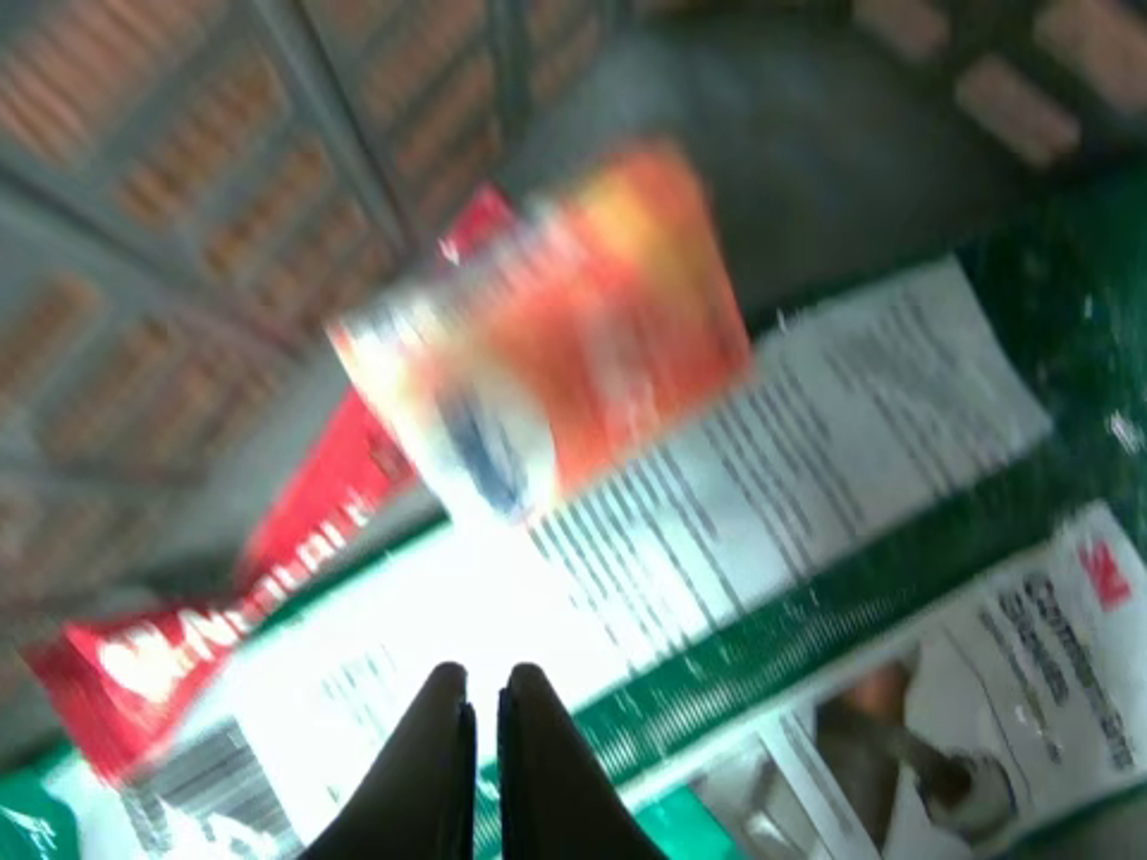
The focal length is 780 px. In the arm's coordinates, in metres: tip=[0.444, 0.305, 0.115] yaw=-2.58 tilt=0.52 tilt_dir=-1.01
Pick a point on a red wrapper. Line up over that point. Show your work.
Red wrapper: pixel (247, 586)
Going straight down, the gripper lands at: (473, 602)
Error right in the image ≈ -0.052 m
Error up in the image ≈ 0.003 m
Image right, in the arm's axes = (cos(yaw), sin(yaw)) = (cos(-2.58), sin(-2.58)) = (-0.846, -0.533)
Image up, in the arm's axes = (-sin(yaw), cos(yaw)) = (0.533, -0.846)
Move = error right · image right + error up · image up = -0.052 · (-0.846, -0.533) + 0.003 · (0.533, -0.846) = (0.046, 0.025) m
New position = tip + move = (0.444, 0.305) + (0.046, 0.025) = (0.490, 0.330) m
Distance to move = √(0.046² + 0.025²) = 0.052 m
Lined up to begin with (within 0.02 m)? 0.052 ≥ 0.02, so no
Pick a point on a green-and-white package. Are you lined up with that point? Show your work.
Green-and-white package: pixel (856, 455)
Going straight down, the gripper lands at: (473, 602)
Error right in the image ≈ 0.086 m
Error up in the image ≈ 0.035 m
Image right, in the arm's axes = (cos(yaw), sin(yaw)) = (cos(-2.58), sin(-2.58)) = (-0.846, -0.533)
Image up, in the arm's axes = (-sin(yaw), cos(yaw)) = (0.533, -0.846)
Move = error right · image right + error up · image up = 0.086 · (-0.846, -0.533) + 0.035 · (0.533, -0.846) = (-0.054, -0.075) m
New position = tip + move = (0.444, 0.305) + (-0.054, -0.075) = (0.390, 0.230) m
Distance to move = √((-0.054)² + (-0.075)²) = 0.092 m
Lined up (within 0.02 m)? 0.092 ≥ 0.02, so no
